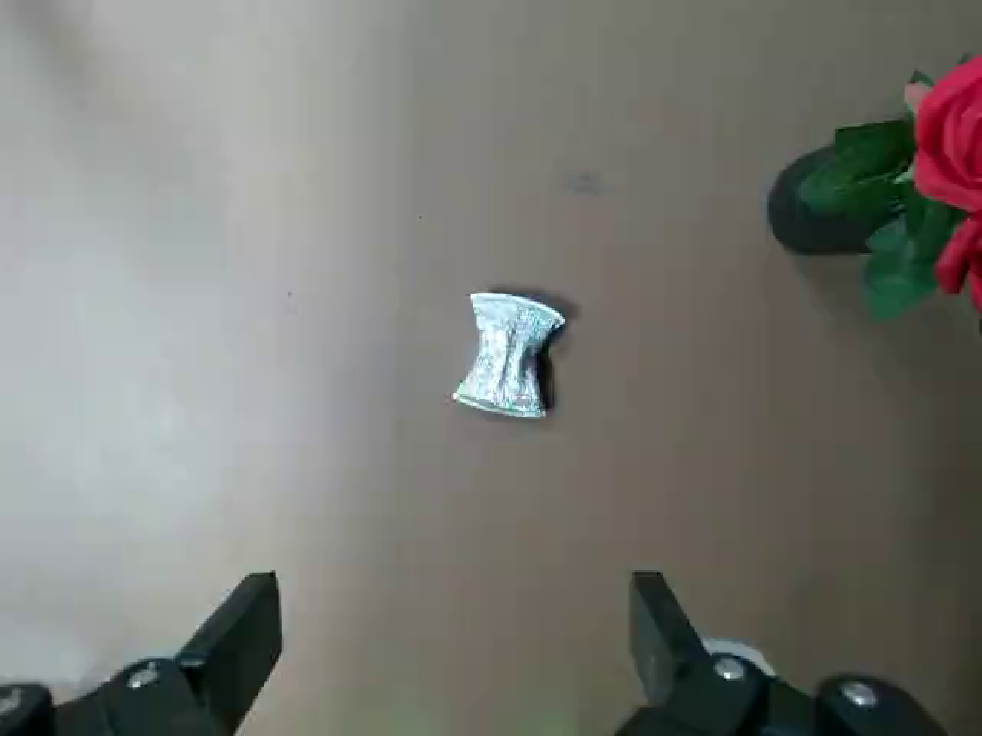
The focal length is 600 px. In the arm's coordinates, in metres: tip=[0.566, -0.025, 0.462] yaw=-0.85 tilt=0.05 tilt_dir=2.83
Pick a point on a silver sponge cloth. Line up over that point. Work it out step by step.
Silver sponge cloth: pixel (507, 353)
Spot straight below the gripper: (503, 363)
Offset right in the picture ≈ 0.004 m
Offset up in the picture ≈ 0.010 m
Picture right, in the arm's axes = (cos(yaw), sin(yaw)) = (cos(-0.85), sin(-0.85)) = (0.660, -0.751)
Picture up, in the arm's axes = (-sin(yaw), cos(yaw)) = (0.751, 0.660)
Move = offset right · picture right + offset up · picture up = 0.004 · (0.660, -0.751) + 0.010 · (0.751, 0.660) = (0.010, 0.004) m
Goal = tip + move = (0.566, -0.025) + (0.010, 0.004) = (0.576, -0.021) m
Distance to move = √(0.010² + 0.004²) = 0.011 m
Lined up already (within 0.02 m)? 0.011 < 0.02, so yes
